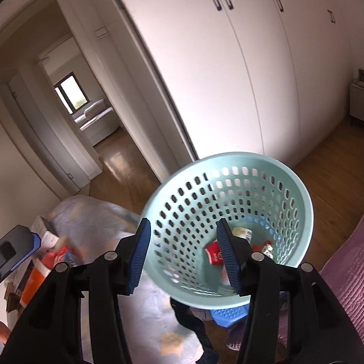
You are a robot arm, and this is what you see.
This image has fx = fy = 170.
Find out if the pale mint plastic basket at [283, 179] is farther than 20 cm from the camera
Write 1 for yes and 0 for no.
1
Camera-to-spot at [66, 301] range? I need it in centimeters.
4.5 cm.
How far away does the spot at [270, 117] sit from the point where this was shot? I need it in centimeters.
73.1 cm.
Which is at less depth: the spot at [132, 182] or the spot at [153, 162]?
The spot at [153, 162].
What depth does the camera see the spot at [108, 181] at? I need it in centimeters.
206.5 cm.
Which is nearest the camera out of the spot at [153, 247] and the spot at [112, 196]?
The spot at [153, 247].
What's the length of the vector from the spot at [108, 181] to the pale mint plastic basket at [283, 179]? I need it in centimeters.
212.6 cm.
